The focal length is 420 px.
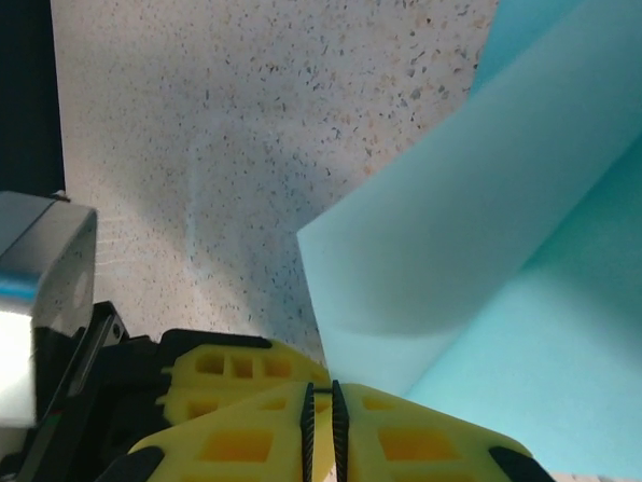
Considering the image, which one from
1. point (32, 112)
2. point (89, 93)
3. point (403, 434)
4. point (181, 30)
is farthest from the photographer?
point (32, 112)

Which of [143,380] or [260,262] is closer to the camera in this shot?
[143,380]

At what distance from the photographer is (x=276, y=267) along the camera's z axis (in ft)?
0.673

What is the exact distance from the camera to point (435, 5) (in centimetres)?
12.4

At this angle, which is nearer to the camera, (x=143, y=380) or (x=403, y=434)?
(x=403, y=434)

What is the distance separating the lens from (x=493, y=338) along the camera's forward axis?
4.88 inches

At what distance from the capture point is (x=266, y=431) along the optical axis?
68 mm

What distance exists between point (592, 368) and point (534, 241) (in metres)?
0.035

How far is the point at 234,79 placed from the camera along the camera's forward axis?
0.693 ft

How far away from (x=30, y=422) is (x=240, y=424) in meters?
0.071

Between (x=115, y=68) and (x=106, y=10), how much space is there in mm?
48

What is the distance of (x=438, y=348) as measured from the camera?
13.4 cm

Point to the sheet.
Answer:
[488,263]

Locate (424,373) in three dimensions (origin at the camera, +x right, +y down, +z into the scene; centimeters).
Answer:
(3.5, 4.5, 14.3)

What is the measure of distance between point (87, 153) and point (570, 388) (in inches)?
19.02

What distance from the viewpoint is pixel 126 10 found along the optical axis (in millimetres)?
309

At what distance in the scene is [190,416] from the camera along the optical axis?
127 millimetres

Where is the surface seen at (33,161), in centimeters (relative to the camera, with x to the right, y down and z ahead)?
(-38.0, -10.6, 55.0)
